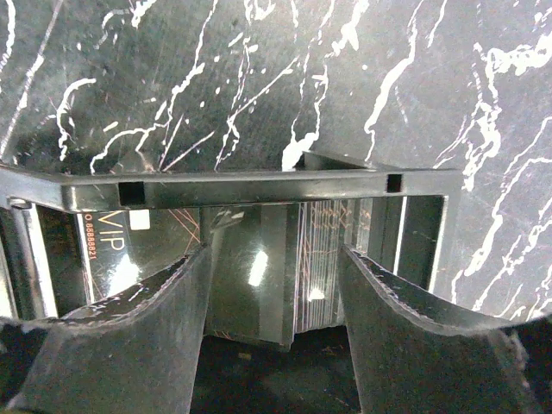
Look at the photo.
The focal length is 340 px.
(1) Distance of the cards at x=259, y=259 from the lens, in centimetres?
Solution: 17.1
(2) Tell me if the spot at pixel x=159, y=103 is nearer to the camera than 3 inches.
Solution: No
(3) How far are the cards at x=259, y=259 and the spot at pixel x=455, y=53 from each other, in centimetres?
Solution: 17.6
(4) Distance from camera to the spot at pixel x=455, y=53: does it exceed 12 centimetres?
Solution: Yes
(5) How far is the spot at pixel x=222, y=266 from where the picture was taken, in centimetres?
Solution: 17.5
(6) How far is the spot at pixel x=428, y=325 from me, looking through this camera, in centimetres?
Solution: 6.3
